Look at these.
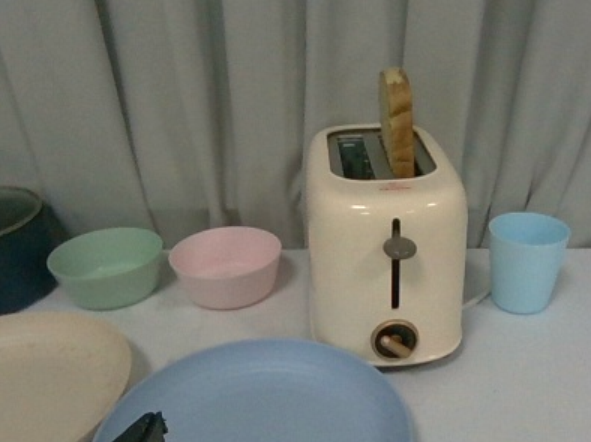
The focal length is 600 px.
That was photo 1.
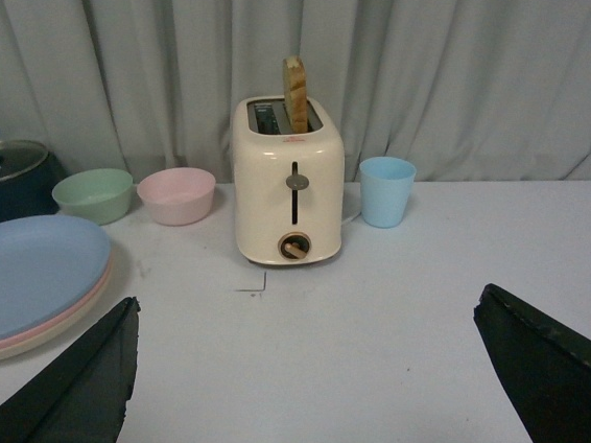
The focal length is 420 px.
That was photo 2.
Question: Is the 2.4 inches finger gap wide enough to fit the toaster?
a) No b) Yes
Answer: a

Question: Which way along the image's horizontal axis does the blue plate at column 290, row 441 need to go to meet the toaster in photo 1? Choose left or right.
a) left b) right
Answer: b

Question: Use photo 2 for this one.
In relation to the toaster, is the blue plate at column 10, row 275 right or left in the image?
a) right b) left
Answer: b

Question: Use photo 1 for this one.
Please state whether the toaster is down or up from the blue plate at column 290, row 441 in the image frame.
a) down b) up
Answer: b

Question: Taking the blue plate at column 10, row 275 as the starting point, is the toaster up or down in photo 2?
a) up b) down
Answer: a

